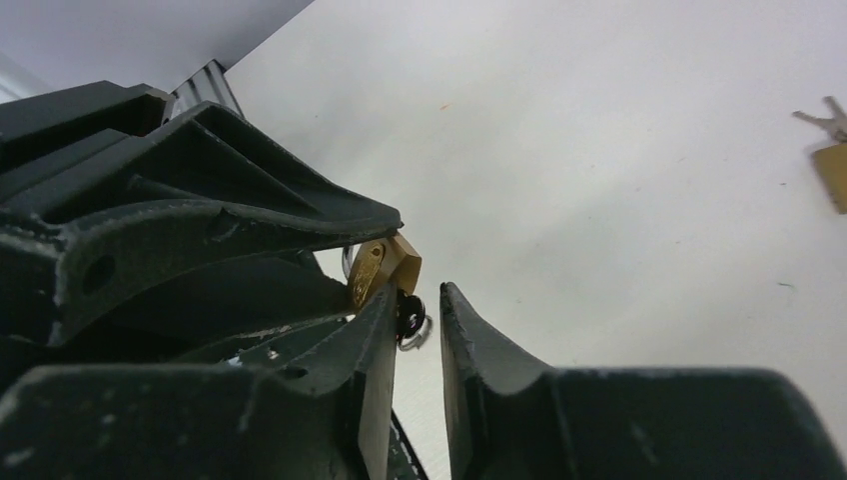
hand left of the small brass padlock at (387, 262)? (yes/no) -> No.
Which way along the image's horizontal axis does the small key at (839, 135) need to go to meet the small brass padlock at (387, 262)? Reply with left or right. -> left
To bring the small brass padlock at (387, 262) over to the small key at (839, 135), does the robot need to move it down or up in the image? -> up
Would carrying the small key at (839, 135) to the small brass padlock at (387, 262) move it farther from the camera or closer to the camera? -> closer
